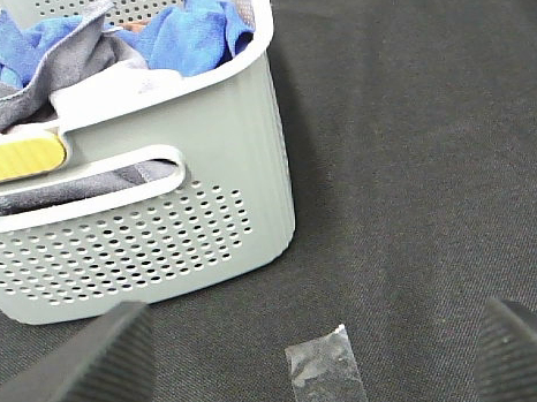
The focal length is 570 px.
Aiming the tool tip at the grey-lavender towel near x=77, y=52 without moving forward requires 179 mm to the left and 15 mm up.
The fingertips would draw even with the grey-lavender towel near x=77, y=52 after a forward move of 356 mm.
Lining up the fingers on the bright blue cloth near x=191, y=30 means moving them 102 mm to the left and 27 mm up.
The side-to-side move that centers the gripper on the grey perforated basket near x=167, y=247 is 94 mm to the left.
